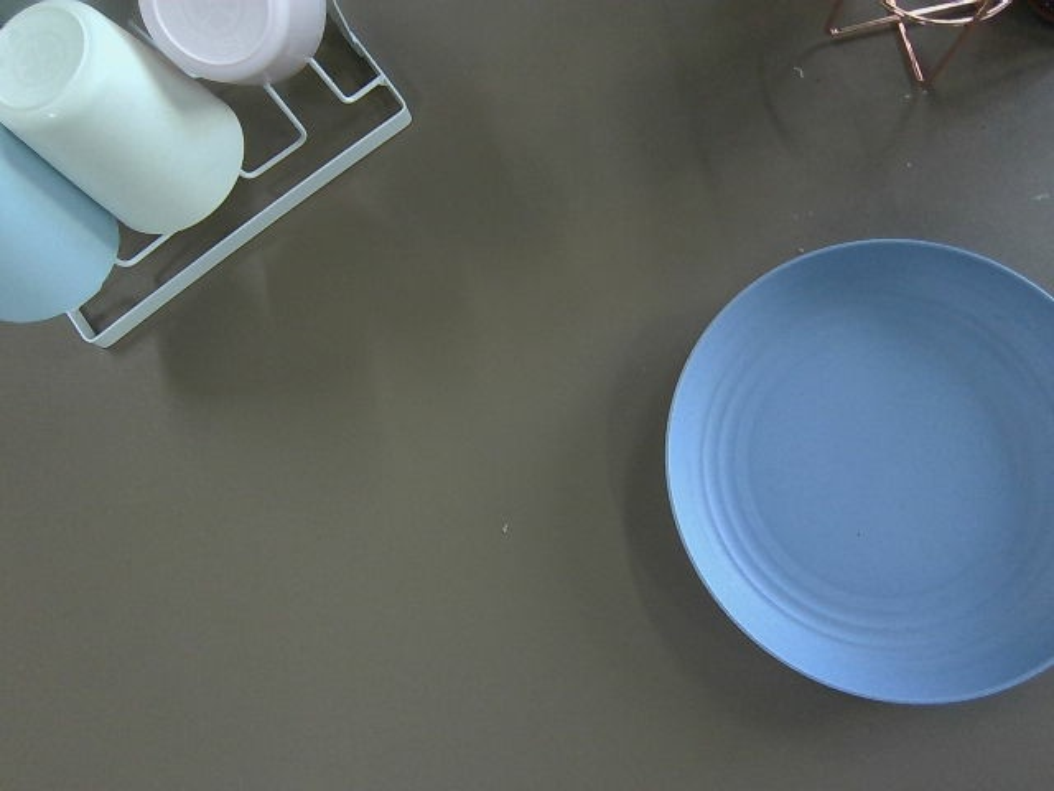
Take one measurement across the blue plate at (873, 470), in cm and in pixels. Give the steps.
Actual span ~ 22.4 cm
Edges: (859, 241), (859, 696)
Span in pixels = 696 - 241 = 455 px
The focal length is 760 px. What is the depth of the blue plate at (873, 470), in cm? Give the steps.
Distance from the camera = focal length * actual span / span in pixels = 760 * 22.4 / 455 = 37.4 cm
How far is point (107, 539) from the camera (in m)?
0.428
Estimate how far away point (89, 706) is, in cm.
41.3
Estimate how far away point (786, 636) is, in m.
0.373
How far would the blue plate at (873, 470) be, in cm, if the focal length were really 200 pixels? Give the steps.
Distance from the camera = focal length * actual span / span in pixels = 200 * 22.4 / 455 = 9.8 cm
